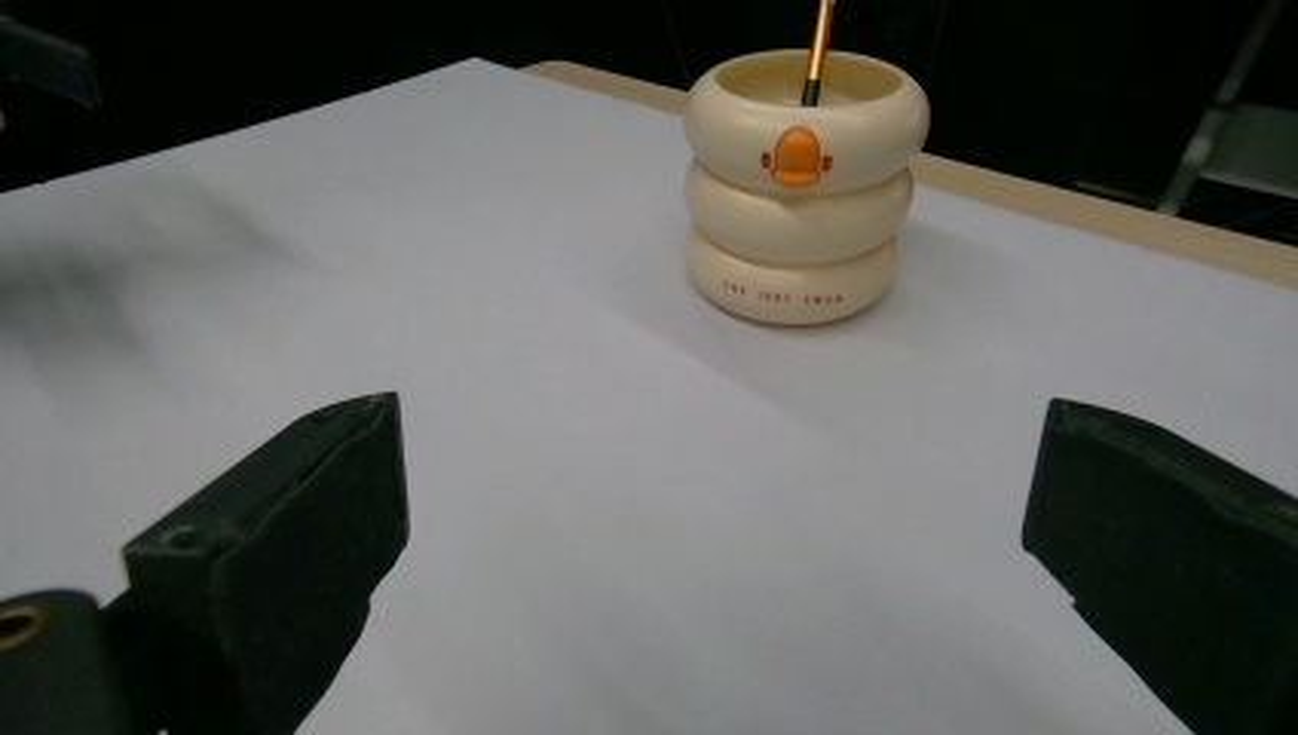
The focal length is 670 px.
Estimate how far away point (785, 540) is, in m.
0.219
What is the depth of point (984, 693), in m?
0.178
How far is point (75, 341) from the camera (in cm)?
33.2
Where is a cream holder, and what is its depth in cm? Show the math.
Location: (800, 191)
Endpoints: (687, 186), (910, 186)
Span in pixels = 910 - 687 = 223 px
True span ≈ 9.4 cm
Distance = focal length × true span / span in pixels = 670 × 9.4 / 223 = 28.2 cm
